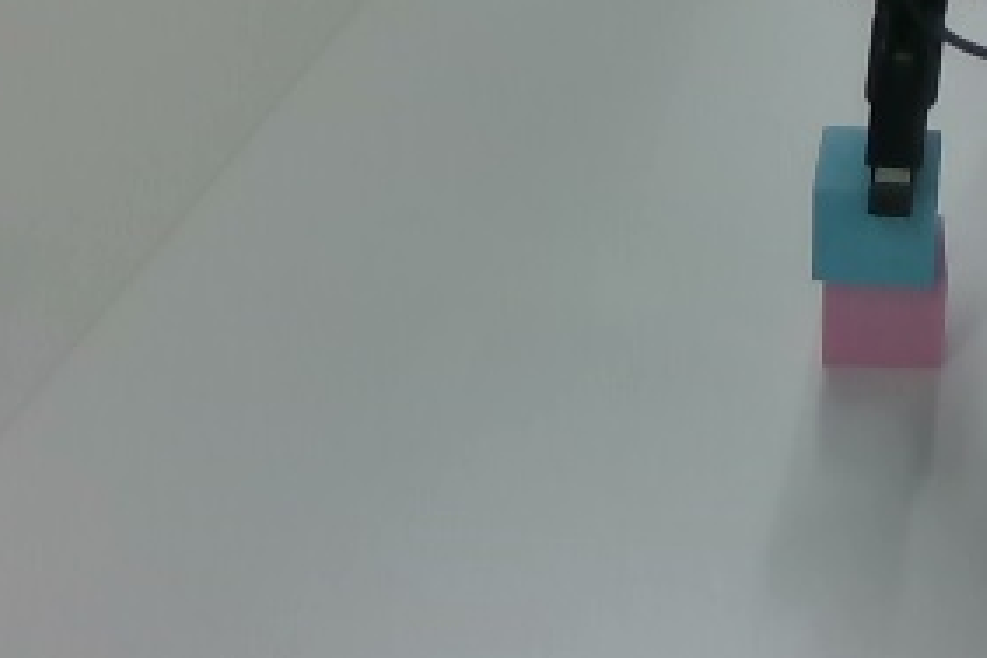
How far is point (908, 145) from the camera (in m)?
1.020
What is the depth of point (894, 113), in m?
1.003
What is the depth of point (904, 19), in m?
1.009
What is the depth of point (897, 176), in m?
1.043
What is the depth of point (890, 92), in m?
0.998
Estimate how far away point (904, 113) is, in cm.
100.2
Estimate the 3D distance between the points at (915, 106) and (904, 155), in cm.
2.8
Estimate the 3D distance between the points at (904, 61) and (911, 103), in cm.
2.1
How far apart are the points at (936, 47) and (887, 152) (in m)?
0.060
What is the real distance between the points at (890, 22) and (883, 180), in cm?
8.0
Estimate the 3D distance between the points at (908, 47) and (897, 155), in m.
0.052
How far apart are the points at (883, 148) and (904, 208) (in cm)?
5.4
